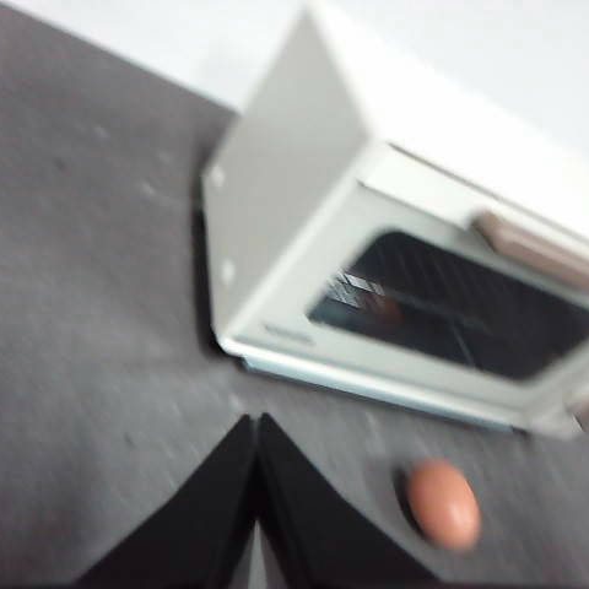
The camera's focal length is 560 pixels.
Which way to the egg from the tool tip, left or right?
right
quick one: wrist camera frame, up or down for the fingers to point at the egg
down
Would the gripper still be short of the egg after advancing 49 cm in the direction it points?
Nope.
